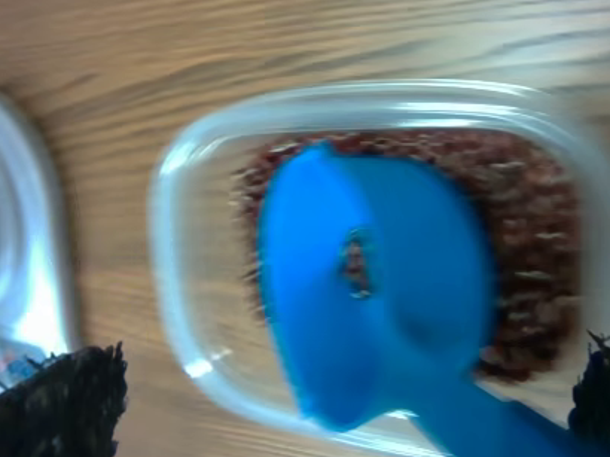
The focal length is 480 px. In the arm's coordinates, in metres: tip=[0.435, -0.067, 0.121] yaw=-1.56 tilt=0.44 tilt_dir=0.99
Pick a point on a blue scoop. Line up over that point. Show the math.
Blue scoop: at (381, 204)
Going straight down, the gripper lands at: (432, 268)
Gap right in the image ≈ -0.018 m
Gap up in the image ≈ 0.020 m
Image right, in the arm's axes = (cos(yaw), sin(yaw)) = (cos(-1.56), sin(-1.56)) = (0.011, -1.000)
Image up, in the arm's axes = (-sin(yaw), cos(yaw)) = (1.000, 0.011)
Move = gap right * image right + gap up * image up = -0.018 * (0.011, -1.000) + 0.020 * (1.000, 0.011) = (0.020, 0.018) m
New position = tip + move = (0.435, -0.067) + (0.020, 0.018) = (0.455, -0.049) m
Length of the move = sqrt(0.020^2 + 0.018^2) = 0.027 m
Already lined up (within 0.02 m)? 0.027 >= 0.02, so no
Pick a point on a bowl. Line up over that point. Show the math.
Bowl: at (183, 250)
Going straight down, the gripper lands at: (432, 268)
Gap right in the image ≈ -0.096 m
Gap up in the image ≈ -0.003 m
Image right, in the arm's axes = (cos(yaw), sin(yaw)) = (cos(-1.56), sin(-1.56)) = (0.011, -1.000)
Image up, in the arm's axes = (-sin(yaw), cos(yaw)) = (1.000, 0.011)
Move = gap right * image right + gap up * image up = -0.096 * (0.011, -1.000) + (-0.003) * (1.000, 0.011) = (-0.004, 0.096) m
New position = tip + move = (0.435, -0.067) + (-0.004, 0.096) = (0.431, 0.029) m
Length of the move = sqrt((-0.004)^2 + 0.096^2) = 0.096 m
Already lined up (within 0.02 m)? 0.096 >= 0.02, so no
